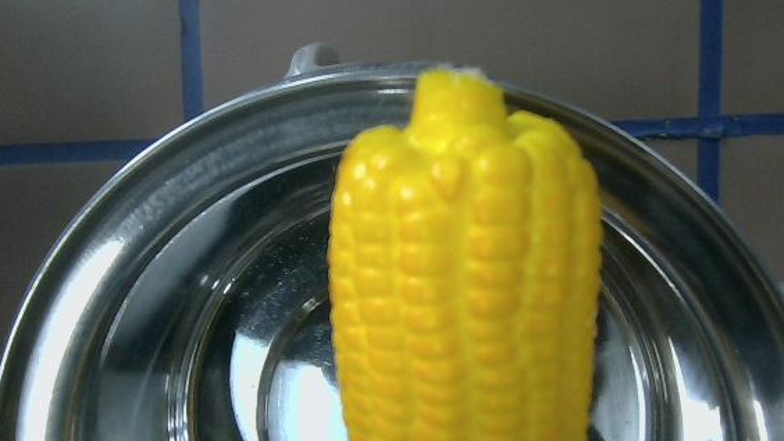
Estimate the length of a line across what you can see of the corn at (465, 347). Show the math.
Physical size ≈ 5.1 cm
Opposite edges: (332, 341), (592, 354)
Size in the image = √((592 - 332)² + (354 - 341)²) = 260 px
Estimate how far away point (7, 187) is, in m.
0.325
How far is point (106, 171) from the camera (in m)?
0.320
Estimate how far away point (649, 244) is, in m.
0.186
